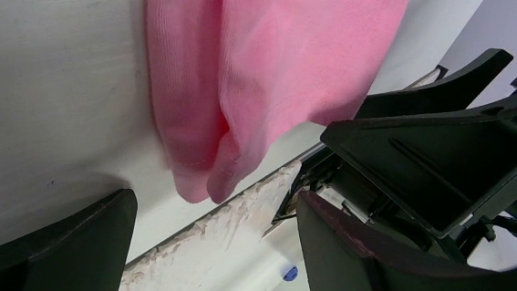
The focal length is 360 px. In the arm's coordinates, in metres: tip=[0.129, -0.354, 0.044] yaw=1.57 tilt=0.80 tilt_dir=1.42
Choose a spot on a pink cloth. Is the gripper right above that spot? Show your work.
Pink cloth: pixel (274, 24)
Spot straight below the gripper: (204, 186)
Offset right in the image ≈ 0.040 m
Offset up in the image ≈ 0.057 m
Image right, in the arm's axes = (cos(yaw), sin(yaw)) = (cos(1.57), sin(1.57)) = (0.001, 1.000)
Image up, in the arm's axes = (-sin(yaw), cos(yaw)) = (-1.000, 0.001)
Move = offset right × image right + offset up × image up = 0.040 × (0.001, 1.000) + 0.057 × (-1.000, 0.001) = (-0.057, 0.040) m
New position = tip + move = (0.129, -0.354) + (-0.057, 0.040) = (0.072, -0.314) m
Length of the move = √((-0.057)² + 0.040²) = 0.070 m
Lined up (within 0.02 m)? 0.070 ≥ 0.02, so no
